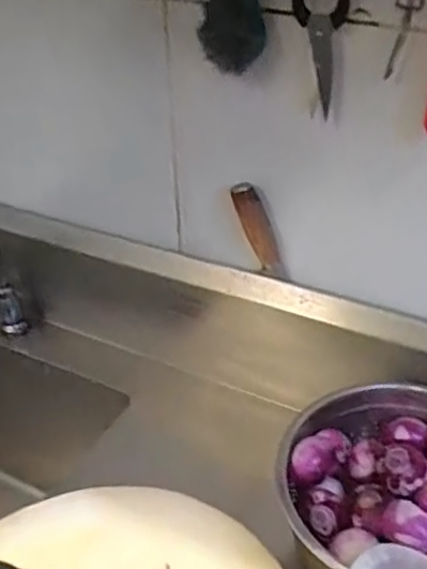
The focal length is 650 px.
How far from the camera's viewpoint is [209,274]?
0.83 m

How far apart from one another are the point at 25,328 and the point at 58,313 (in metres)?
0.05

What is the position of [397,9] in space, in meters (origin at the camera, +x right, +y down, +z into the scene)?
(0.164, -0.244, 0.580)

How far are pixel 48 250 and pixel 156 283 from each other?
16.0 centimetres

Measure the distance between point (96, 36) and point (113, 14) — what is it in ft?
0.25

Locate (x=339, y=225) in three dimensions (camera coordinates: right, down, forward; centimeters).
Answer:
(15.1, -7.0, 77.5)

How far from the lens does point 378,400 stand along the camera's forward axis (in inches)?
28.15

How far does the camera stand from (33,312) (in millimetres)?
1014

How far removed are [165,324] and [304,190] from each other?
10.95 inches

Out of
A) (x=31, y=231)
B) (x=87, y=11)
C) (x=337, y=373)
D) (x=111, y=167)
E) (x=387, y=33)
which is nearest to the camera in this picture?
(x=387, y=33)

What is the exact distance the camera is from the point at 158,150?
1093 millimetres

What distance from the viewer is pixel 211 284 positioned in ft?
2.71

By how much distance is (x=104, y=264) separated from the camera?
0.88 meters

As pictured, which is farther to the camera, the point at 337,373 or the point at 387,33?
the point at 337,373

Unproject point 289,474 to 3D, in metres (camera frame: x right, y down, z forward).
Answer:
(0.075, 0.188, 0.639)

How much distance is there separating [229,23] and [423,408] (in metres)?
0.45

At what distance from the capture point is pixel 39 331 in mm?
996

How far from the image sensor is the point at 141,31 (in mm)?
748

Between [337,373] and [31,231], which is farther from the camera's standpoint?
[31,231]

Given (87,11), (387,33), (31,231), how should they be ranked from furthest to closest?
1. (31,231)
2. (87,11)
3. (387,33)

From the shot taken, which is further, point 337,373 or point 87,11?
point 337,373

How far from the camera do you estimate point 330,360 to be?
795 mm
